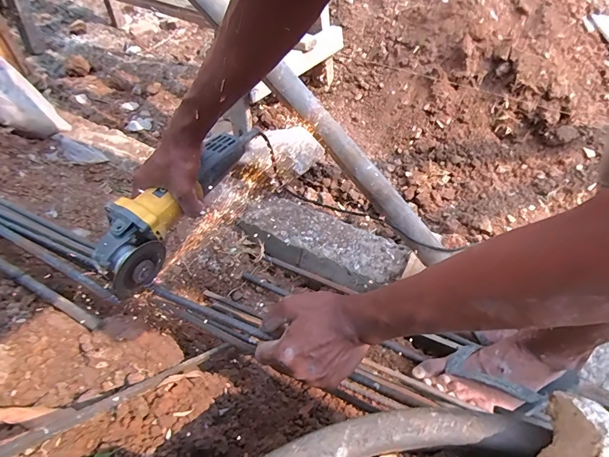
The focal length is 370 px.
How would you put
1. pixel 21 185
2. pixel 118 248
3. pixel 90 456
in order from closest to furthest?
pixel 90 456 → pixel 118 248 → pixel 21 185

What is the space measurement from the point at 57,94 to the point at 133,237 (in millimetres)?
1321

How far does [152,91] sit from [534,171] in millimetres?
1413

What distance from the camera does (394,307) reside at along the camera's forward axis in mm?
334

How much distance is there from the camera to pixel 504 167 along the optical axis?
116.3 cm

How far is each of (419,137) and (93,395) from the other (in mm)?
1106

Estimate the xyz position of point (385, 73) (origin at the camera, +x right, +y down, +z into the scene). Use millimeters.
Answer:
(280, -539, 1281)

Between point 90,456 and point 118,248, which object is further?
point 118,248

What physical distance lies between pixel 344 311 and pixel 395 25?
1256mm

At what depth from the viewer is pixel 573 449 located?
235 millimetres

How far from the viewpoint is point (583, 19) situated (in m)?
1.244

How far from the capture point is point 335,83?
1330 mm

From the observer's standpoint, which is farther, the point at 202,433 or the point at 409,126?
the point at 409,126

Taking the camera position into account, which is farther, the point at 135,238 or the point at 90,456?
the point at 135,238

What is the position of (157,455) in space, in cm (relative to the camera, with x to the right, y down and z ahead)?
(-13.5, 20.8, 33.9)

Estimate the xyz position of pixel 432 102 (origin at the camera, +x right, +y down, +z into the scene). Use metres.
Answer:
(0.415, -0.409, 1.202)

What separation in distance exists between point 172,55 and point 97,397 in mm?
1642

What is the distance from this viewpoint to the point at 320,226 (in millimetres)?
1001

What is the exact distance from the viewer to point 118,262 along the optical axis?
1.398 ft

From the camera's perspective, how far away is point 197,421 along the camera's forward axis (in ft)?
1.254

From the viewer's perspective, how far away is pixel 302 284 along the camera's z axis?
986 millimetres

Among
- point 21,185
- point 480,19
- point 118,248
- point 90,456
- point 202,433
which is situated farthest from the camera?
point 480,19

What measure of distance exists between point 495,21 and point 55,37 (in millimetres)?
2016
